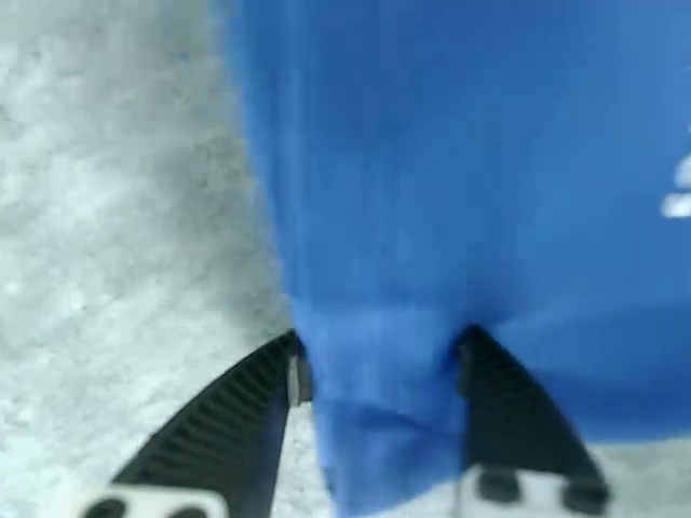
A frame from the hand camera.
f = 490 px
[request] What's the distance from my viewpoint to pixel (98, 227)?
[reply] Looks like 0.095 meters.
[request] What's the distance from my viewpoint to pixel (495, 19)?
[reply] Looks like 0.084 meters.
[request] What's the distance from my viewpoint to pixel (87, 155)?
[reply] Looks like 0.087 meters.
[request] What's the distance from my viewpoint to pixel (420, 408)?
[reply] Looks like 0.126 meters.
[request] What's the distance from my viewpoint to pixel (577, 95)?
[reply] Looks like 0.093 meters.
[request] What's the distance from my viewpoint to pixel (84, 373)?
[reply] Looks like 0.113 meters.
